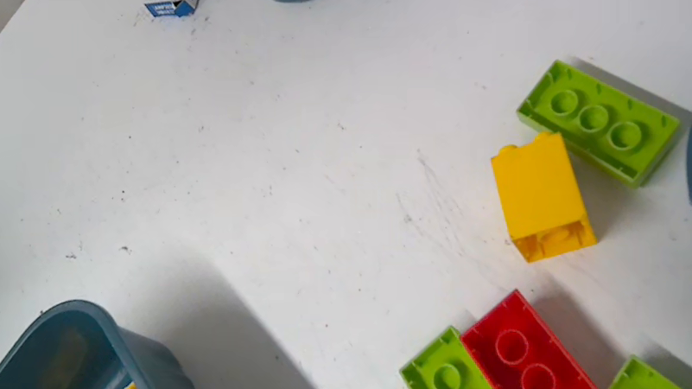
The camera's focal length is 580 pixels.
the yellow lego near [547, 220] grip opening ... 3.1 cm
spatial distance the yellow lego near [547, 220] to the lime green lego near [616, 130] ... 5.7 cm
the yellow lego near [547, 220] real-world length ... 4.8 cm
the lime green lego near [616, 130] distance from viewpoint ... 26.0 cm
